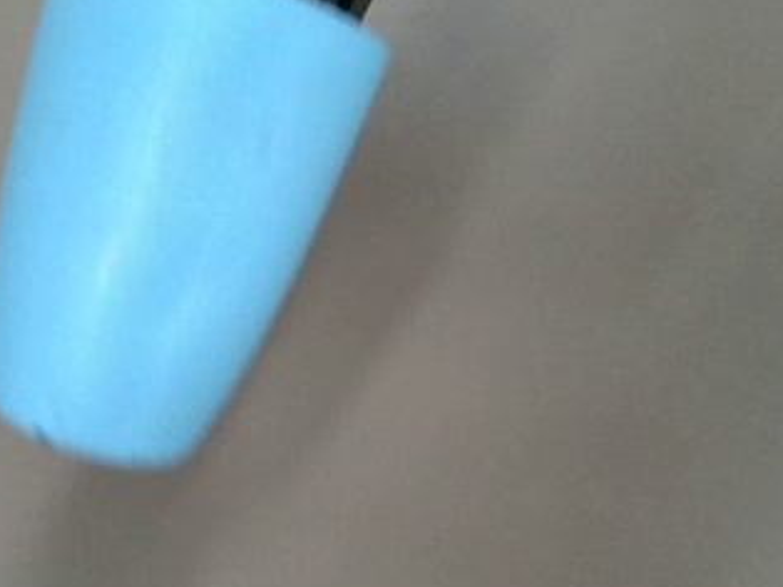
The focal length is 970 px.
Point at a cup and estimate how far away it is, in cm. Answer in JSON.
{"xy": [197, 93], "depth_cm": 23.7}
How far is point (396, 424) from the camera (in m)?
0.57
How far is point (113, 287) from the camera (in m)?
0.25
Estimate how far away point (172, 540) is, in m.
0.55
